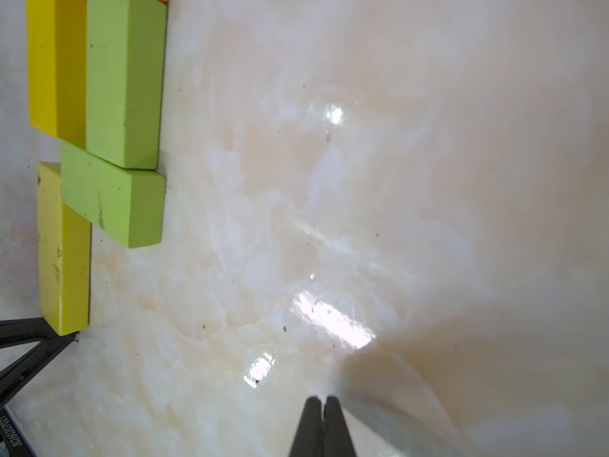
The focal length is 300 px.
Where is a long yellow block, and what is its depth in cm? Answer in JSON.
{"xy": [63, 228], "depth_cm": 15.9}
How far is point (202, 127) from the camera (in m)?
0.117
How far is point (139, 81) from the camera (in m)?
0.117
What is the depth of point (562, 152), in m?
0.066
